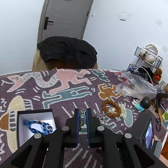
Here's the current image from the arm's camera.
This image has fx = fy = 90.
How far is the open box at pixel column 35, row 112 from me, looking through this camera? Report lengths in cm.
21.1 cm
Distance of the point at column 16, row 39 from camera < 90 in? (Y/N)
Y
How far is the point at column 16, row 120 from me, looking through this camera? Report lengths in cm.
20.8 cm
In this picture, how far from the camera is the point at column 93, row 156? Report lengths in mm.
188 mm
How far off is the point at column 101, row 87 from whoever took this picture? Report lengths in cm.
47.9 cm
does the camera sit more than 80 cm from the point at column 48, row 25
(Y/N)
Y
